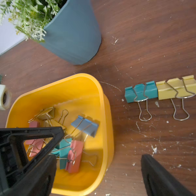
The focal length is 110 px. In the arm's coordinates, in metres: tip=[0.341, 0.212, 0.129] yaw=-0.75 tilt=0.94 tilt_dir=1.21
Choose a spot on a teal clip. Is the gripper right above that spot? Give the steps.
Teal clip: pixel (141, 91)
Spot straight below the gripper: (124, 154)
Gap right in the picture ≈ 0.042 m
Gap up in the picture ≈ 0.093 m
Picture right, in the arm's axes = (cos(yaw), sin(yaw)) = (cos(-0.75), sin(-0.75)) = (0.732, -0.682)
Picture up, in the arm's axes = (-sin(yaw), cos(yaw)) = (0.682, 0.732)
Move = gap right * picture right + gap up * picture up = 0.042 * (0.732, -0.682) + 0.093 * (0.682, 0.732) = (0.094, 0.039) m
New position = tip + move = (0.341, 0.212) + (0.094, 0.039) = (0.435, 0.251) m
Length of the move = sqrt(0.094^2 + 0.039^2) = 0.102 m
Lined up (within 0.02 m)? 0.102 >= 0.02, so no
